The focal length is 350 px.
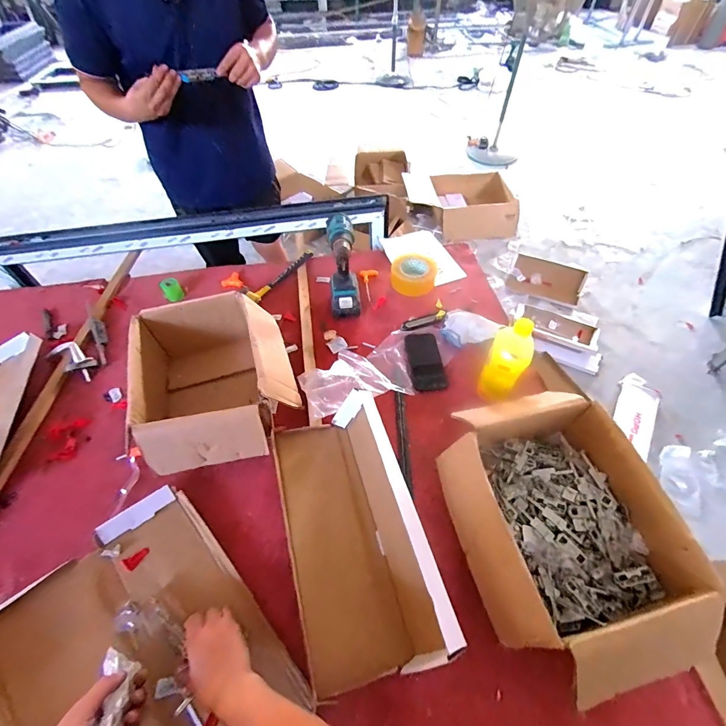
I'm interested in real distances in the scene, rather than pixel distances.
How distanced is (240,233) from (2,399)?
29.73 inches

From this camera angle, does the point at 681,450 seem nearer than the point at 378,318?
No

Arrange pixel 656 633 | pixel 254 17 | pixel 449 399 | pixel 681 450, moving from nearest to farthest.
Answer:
pixel 656 633
pixel 449 399
pixel 254 17
pixel 681 450

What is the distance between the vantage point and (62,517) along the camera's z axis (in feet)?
2.284

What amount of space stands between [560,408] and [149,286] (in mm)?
1160

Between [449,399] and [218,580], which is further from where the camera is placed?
[449,399]

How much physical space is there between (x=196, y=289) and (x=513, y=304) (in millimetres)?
1698

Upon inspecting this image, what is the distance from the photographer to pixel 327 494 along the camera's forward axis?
64.0cm

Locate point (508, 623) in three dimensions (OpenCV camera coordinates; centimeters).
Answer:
(19.4, 34.7, 47.2)

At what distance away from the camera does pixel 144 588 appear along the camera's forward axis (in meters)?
0.585

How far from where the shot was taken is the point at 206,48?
1.089 meters

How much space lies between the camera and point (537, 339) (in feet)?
5.992

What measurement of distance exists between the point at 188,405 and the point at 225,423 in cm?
26.8

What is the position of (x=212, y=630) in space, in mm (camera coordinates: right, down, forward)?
(-216, 384, 508)

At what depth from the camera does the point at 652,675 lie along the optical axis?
46.3 centimetres

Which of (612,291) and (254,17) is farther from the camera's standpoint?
(612,291)

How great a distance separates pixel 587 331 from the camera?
2.013 m

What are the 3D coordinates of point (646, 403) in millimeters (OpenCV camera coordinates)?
(1366, 195, 1705)

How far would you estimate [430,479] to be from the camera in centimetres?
70.5

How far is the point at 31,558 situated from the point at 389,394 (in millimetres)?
742

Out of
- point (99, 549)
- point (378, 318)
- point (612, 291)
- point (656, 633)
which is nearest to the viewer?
point (656, 633)

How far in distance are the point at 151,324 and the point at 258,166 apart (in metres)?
0.860

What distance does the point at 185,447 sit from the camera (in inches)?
24.80
